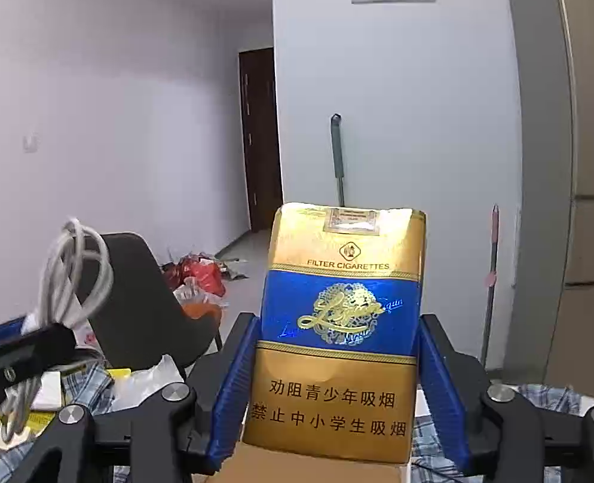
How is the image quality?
The room is evenly lit and the center is fairly clear, though the image is a little soft.

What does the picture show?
Two black and blue gripper arms hold a gold and blue cigarette pack in a room with a dark chair, plaid cloth, bags and a dark door in the background.

What distance separates the blue plaid cloth at column 553, row 399 from the camera? Give it in cm. Leave out the unit.
40.5

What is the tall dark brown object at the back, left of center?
It is a door.

